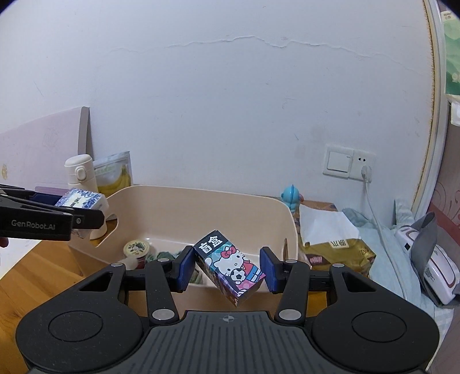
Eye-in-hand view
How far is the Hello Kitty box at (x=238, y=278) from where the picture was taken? Approximately 11.8cm.
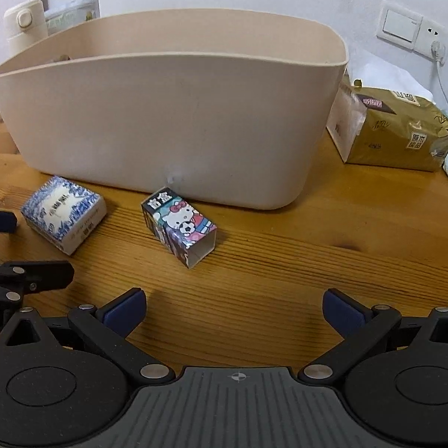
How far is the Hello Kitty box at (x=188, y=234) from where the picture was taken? Approximately 16.4cm.
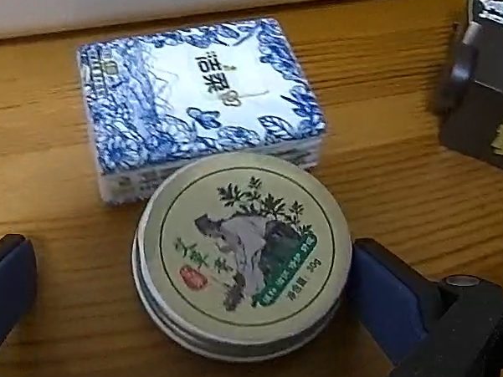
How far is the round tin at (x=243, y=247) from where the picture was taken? Approximately 13.5cm.
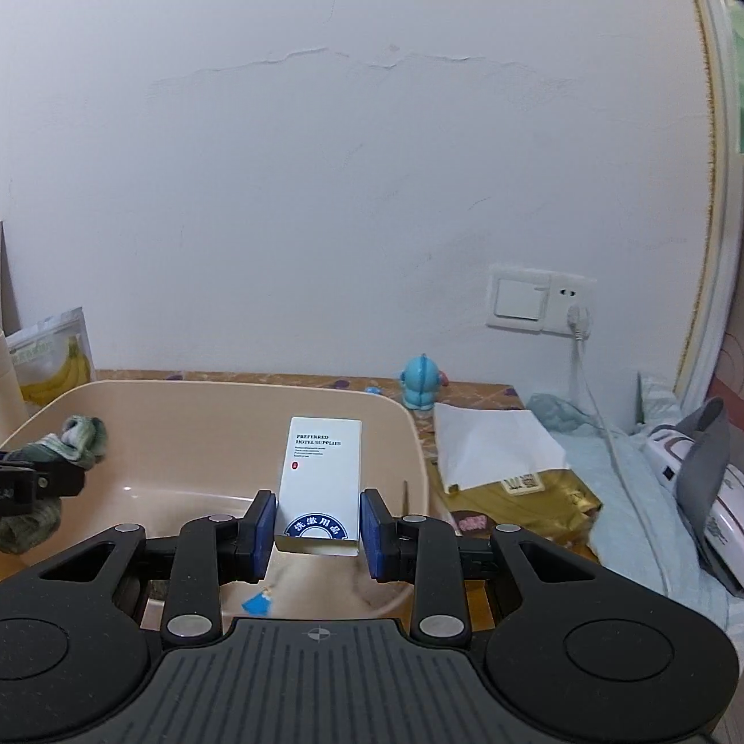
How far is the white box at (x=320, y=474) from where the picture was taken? Approximately 14.3cm.
